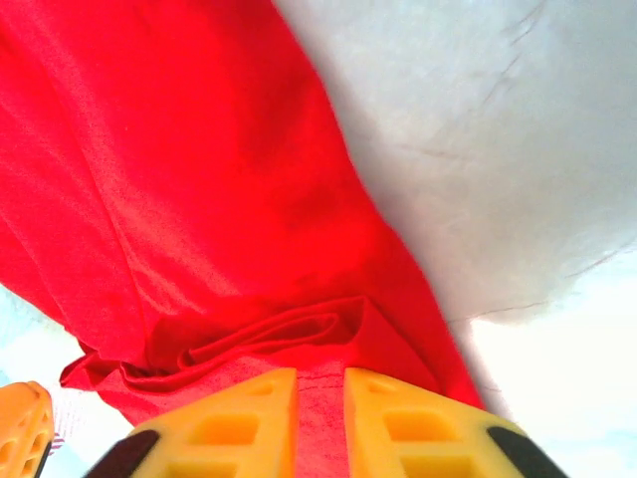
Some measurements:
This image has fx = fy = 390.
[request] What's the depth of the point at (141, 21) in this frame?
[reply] approximately 8.4 centimetres
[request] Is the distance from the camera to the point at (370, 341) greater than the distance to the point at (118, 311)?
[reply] no
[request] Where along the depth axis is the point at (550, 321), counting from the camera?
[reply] approximately 8.1 centimetres
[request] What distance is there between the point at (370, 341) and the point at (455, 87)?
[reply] approximately 5.4 centimetres
